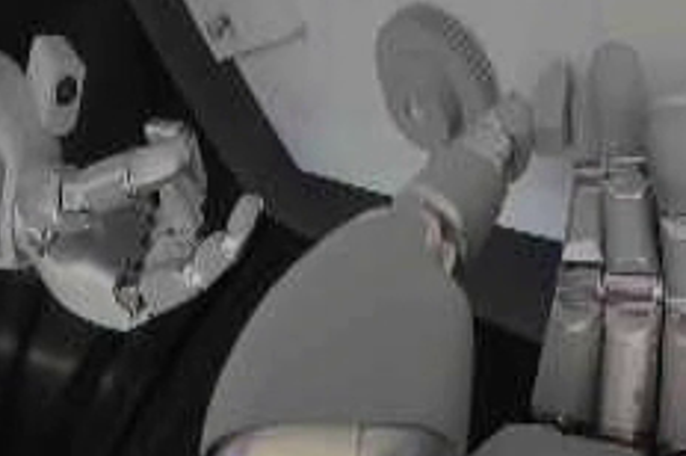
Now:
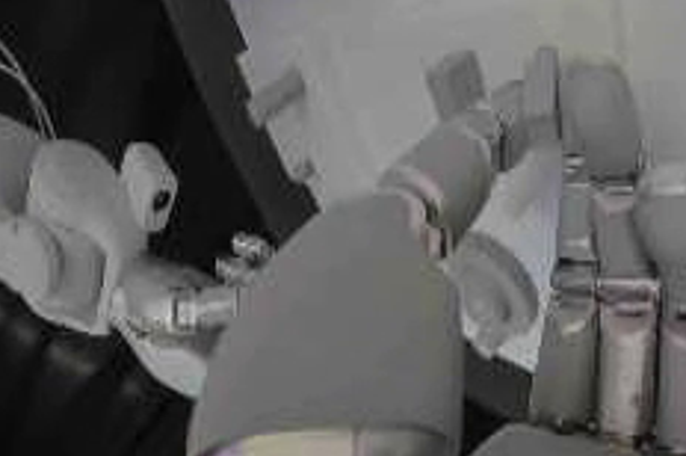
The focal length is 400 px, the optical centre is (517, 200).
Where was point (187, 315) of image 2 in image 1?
[72, 198]
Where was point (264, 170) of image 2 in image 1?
[202, 80]
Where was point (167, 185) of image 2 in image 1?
[71, 69]
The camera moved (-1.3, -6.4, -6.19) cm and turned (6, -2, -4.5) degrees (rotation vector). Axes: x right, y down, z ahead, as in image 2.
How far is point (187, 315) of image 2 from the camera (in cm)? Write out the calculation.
In image 1: (72, 198)
Lens distortion: too large to triangulate
Depth by eye ≈ 20.1 cm
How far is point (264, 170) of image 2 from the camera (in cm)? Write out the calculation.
In image 1: (202, 80)
Lens distortion: too large to triangulate
Depth by eye ≈ 43.8 cm
